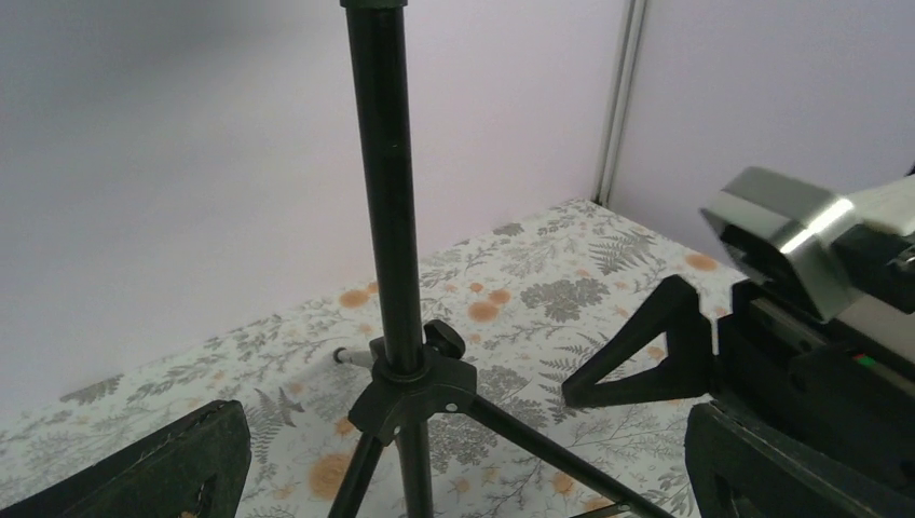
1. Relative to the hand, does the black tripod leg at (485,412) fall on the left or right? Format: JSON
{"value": "right"}
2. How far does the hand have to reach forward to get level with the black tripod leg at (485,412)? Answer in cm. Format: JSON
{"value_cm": 12.5}
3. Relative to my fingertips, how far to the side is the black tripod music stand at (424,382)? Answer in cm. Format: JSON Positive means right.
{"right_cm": -2.1}
